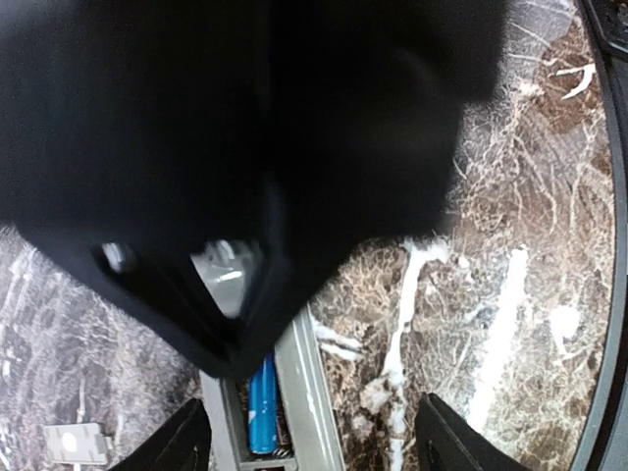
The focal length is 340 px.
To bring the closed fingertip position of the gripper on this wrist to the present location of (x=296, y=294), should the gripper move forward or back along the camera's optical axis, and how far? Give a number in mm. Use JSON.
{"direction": "back", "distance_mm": 23}

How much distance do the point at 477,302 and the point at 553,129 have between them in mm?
110

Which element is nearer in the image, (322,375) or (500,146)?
(322,375)

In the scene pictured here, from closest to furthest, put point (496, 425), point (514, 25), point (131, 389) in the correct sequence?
1. point (496, 425)
2. point (131, 389)
3. point (514, 25)

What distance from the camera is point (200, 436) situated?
8.3 cm

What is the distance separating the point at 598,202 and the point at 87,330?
11.26 inches

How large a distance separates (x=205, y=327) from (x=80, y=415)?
0.14 meters

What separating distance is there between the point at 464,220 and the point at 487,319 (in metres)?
0.04

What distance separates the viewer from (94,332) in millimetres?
161

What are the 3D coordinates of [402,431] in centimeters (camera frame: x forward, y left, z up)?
(11.5, -3.9, -7.7)

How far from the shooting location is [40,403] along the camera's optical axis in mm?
152

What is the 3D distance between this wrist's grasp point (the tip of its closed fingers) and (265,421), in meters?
0.03

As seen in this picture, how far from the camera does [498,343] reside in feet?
0.39

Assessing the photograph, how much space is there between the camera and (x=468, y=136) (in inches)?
6.05

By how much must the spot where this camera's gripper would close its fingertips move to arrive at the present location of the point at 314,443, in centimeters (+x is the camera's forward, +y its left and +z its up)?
(1.1, -0.1, -1.9)

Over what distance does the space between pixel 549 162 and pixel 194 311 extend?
0.569ft

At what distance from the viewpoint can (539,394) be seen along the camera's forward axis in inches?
4.14

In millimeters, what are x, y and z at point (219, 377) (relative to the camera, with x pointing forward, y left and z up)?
(99, 27, -45)

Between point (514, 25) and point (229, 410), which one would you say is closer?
point (229, 410)

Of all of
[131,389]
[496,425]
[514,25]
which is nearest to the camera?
[496,425]

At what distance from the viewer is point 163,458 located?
2.35 inches

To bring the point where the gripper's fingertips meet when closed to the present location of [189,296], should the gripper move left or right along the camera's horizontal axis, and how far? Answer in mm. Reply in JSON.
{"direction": "left", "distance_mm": 34}

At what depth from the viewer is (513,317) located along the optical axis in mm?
120

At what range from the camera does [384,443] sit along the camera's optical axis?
0.375 ft

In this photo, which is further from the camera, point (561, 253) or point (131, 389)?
point (131, 389)

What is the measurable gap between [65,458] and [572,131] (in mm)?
348

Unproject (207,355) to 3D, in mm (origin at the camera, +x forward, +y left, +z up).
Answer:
(87, 27, -33)
